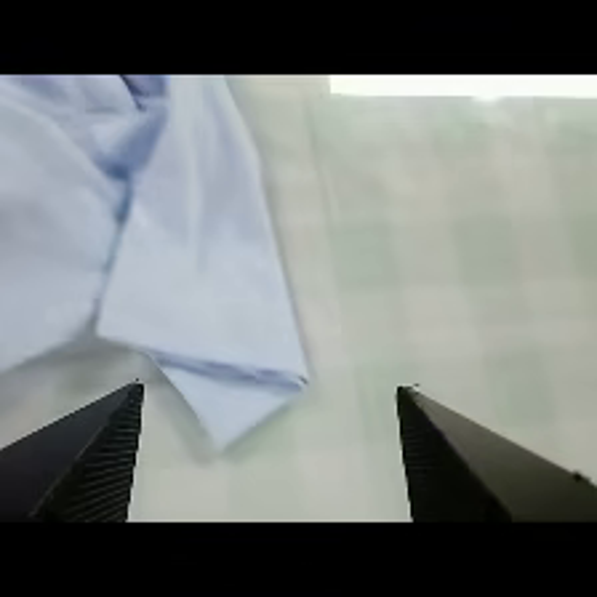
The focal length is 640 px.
<question>What is the depth value of pixel 142,379? No need to be exact.</question>
<answer>Approximately 32 cm.</answer>
<question>By what amount is pixel 395,507 deeper than pixel 43,449? No need to be exact.</question>
<answer>Approximately 24 cm.</answer>
<question>what is distance of pixel 369,174 to the camera
No need to be exact.</question>
<answer>Approximately 37 cm.</answer>
<question>Work out how far pixel 81,299 is from the camera's viewpoint. No need to be exact.</question>
<answer>Approximately 32 cm.</answer>
<question>How far does pixel 86,294 lie from the point of view of this shot? No need to be exact.</question>
<answer>Approximately 32 cm.</answer>
